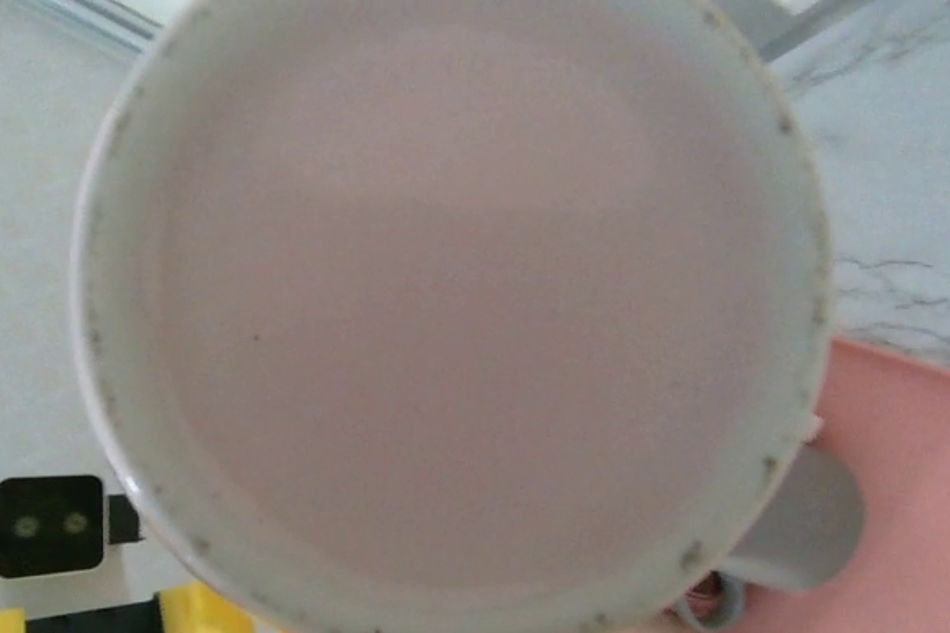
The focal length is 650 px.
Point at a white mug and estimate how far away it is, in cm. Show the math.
Pixel: (453, 282)
Opposite edges: (74, 332), (828, 332)
Span in pixels = 828 - 74 = 754 px
Actual span ~ 7.0 cm
Depth = focal length * actual span / span in pixels = 650 * 7.0 / 754 = 6.0 cm
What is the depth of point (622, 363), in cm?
6.0
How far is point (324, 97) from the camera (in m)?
0.060
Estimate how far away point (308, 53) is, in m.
0.060
